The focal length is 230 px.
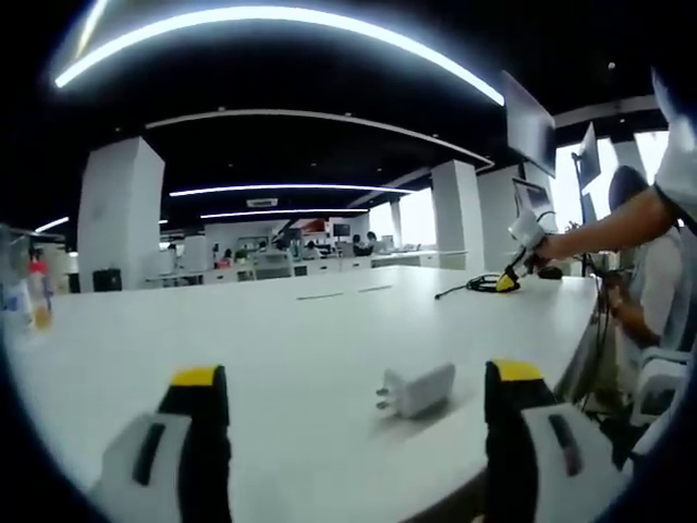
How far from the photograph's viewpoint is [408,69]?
5.998 ft

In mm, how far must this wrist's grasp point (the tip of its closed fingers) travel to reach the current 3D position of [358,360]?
141

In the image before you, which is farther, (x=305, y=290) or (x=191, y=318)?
(x=305, y=290)

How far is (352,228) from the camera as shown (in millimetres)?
6048

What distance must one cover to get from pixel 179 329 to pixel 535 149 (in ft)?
4.430

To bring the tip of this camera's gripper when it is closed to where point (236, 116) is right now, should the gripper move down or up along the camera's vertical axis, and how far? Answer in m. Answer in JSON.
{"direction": "up", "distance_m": 1.936}

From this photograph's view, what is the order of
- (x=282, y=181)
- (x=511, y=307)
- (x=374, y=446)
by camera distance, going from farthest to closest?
(x=282, y=181)
(x=511, y=307)
(x=374, y=446)

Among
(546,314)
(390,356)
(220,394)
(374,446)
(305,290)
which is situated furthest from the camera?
(305,290)

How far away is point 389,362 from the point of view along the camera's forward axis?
0.236 m

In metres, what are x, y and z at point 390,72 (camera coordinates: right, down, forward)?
(0.421, -2.095, 1.899)

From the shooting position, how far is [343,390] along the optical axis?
186mm

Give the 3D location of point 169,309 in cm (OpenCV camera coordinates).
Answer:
(-51.7, 14.1, 48.1)

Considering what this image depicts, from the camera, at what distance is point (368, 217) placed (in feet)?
19.699

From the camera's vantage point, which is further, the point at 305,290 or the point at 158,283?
the point at 158,283

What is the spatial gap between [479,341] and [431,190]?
220.78 inches

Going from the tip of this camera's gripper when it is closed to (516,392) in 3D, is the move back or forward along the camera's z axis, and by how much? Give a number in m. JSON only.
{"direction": "back", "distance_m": 0.063}

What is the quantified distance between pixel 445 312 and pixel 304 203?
566.9cm

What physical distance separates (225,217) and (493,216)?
261.45 inches

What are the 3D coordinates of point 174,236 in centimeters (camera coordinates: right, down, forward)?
(-482.9, -62.6, 482.0)

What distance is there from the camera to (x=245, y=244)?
17.654 feet

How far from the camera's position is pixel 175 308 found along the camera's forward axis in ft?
1.629

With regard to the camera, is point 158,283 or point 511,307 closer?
point 511,307

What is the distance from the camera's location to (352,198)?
18.822 feet

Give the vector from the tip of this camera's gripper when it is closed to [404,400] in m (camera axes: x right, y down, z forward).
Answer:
(0.038, 0.047, 0.010)

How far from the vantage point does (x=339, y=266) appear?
287.9 cm

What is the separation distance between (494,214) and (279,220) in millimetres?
5293

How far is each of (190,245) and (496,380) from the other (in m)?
2.793
